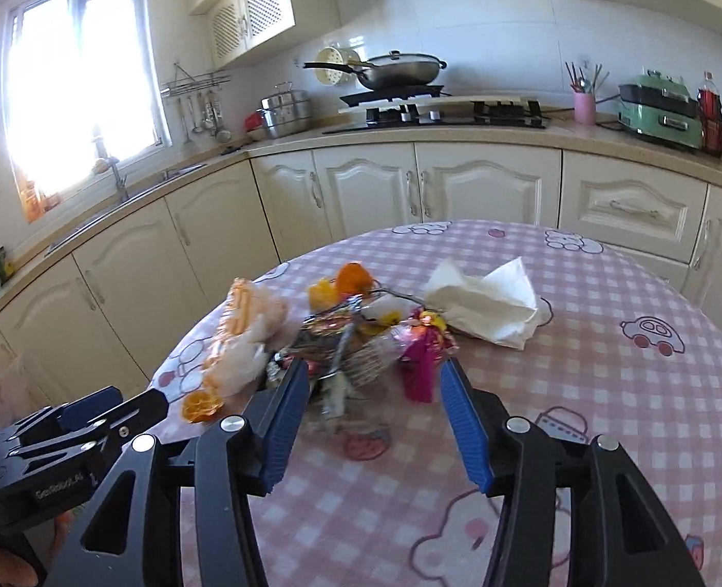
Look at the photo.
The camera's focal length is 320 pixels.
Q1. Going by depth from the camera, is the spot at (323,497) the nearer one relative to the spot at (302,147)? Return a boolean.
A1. true

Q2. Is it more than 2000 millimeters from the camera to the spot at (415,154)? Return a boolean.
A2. false

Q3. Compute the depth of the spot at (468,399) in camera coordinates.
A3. Maybe 91 millimeters.

